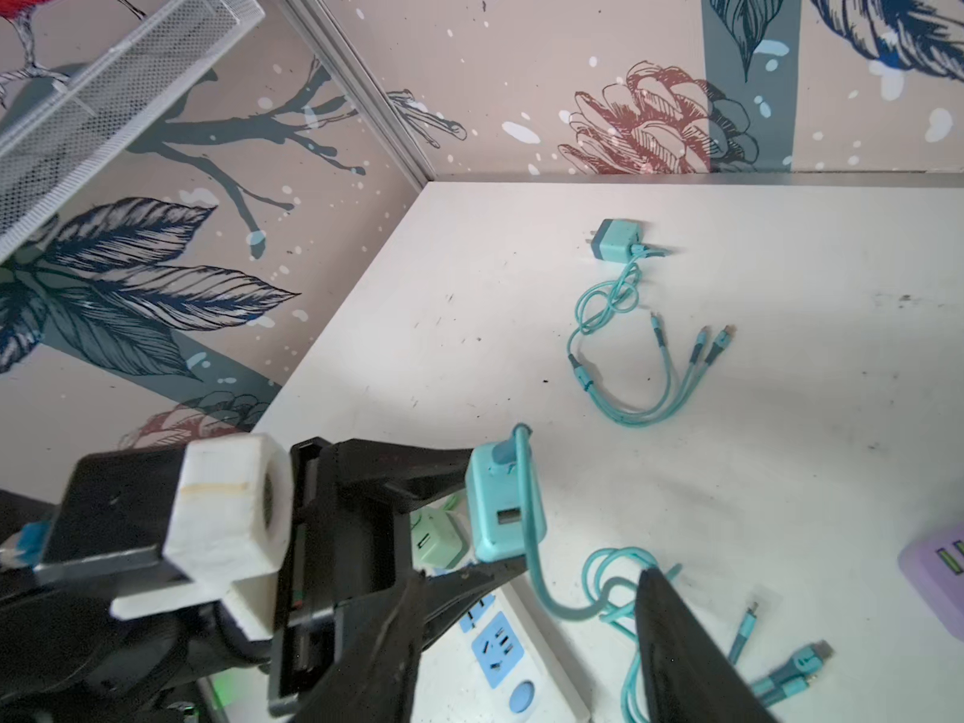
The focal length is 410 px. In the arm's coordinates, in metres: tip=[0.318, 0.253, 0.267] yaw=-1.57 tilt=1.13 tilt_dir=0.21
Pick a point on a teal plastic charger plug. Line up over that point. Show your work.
Teal plastic charger plug: pixel (491, 478)
Spot straight below the gripper: (671, 637)
Error right in the image ≈ -0.034 m
Error up in the image ≈ 0.042 m
Image right, in the arm's axes = (cos(yaw), sin(yaw)) = (cos(-1.57), sin(-1.57)) = (0.001, -1.000)
Image up, in the arm's axes = (-sin(yaw), cos(yaw)) = (1.000, 0.001)
Move = error right × image right + error up × image up = -0.034 × (0.001, -1.000) + 0.042 × (1.000, 0.001) = (0.042, 0.034) m
New position = tip + move = (0.318, 0.253) + (0.042, 0.034) = (0.360, 0.287) m
Length of the move = √(0.042² + 0.034²) = 0.054 m
Lined up already (within 0.02 m)? 0.054 ≥ 0.02, so no
